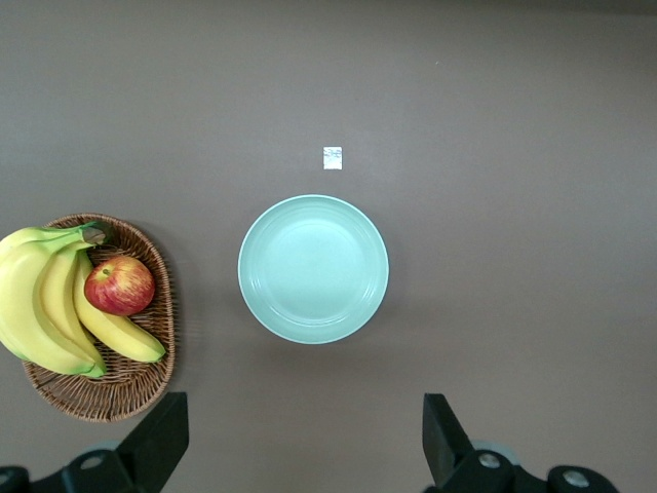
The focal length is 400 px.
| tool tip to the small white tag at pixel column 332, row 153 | 41.9 cm |
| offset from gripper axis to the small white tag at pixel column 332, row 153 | right 1.0 cm, up 16.0 cm |
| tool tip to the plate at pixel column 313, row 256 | 38.3 cm |
